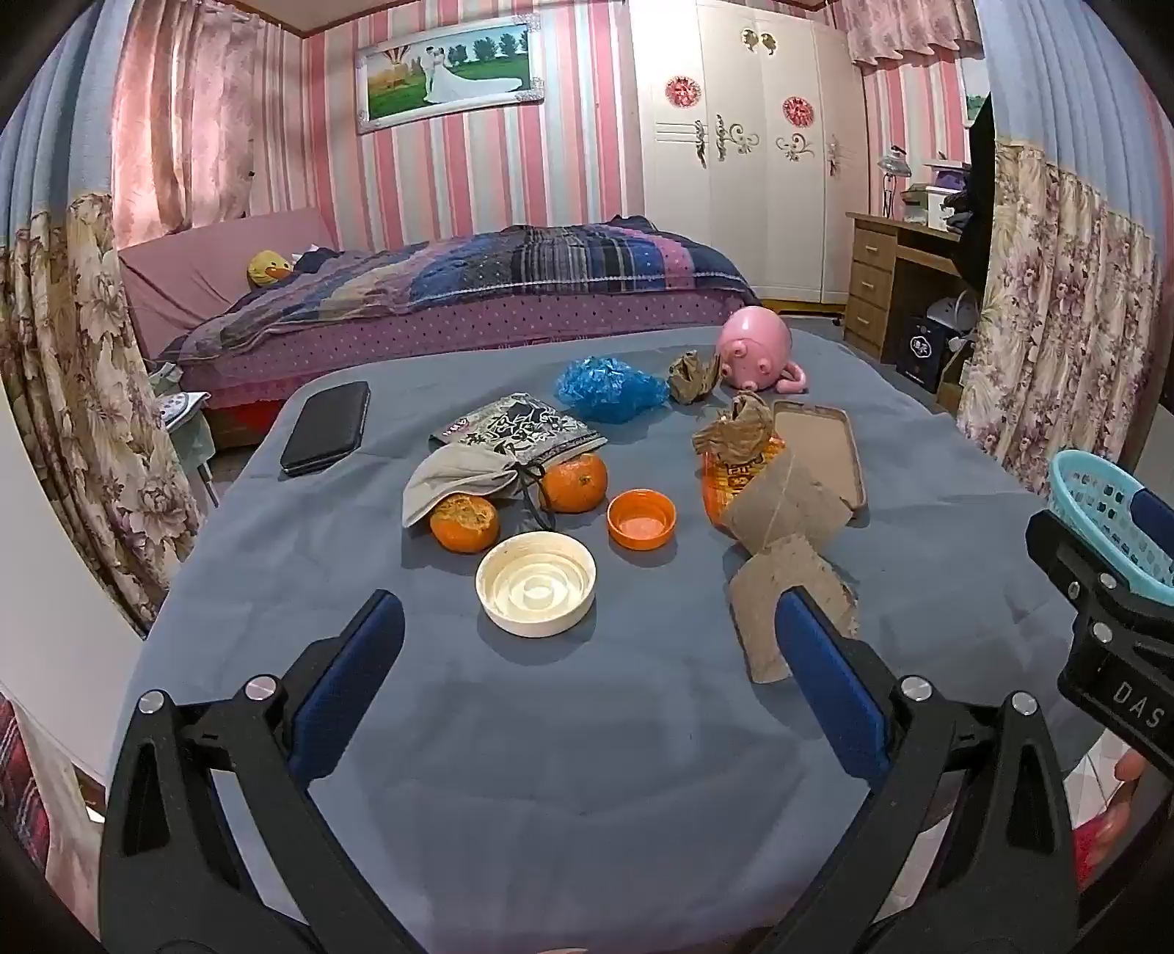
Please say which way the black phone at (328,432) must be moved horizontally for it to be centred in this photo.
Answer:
right
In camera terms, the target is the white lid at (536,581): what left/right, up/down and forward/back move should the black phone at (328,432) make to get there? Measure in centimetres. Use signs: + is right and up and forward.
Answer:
[+21.9, -9.3, -14.9]
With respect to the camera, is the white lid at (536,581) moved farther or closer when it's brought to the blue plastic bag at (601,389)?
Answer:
farther
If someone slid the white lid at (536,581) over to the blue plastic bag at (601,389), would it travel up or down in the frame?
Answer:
up
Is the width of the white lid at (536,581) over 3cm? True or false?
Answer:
True
